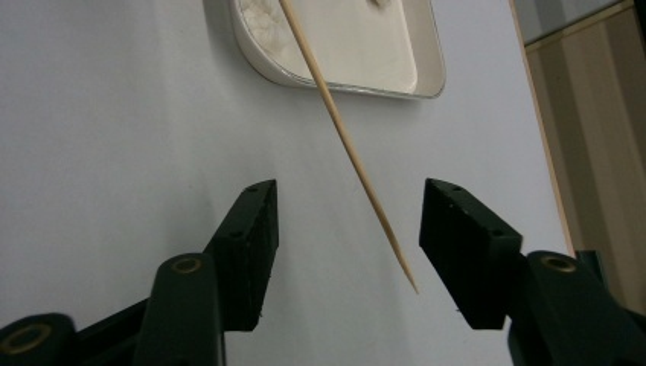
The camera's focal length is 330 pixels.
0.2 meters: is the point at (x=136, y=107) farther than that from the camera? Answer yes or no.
no
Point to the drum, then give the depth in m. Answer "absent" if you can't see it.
absent
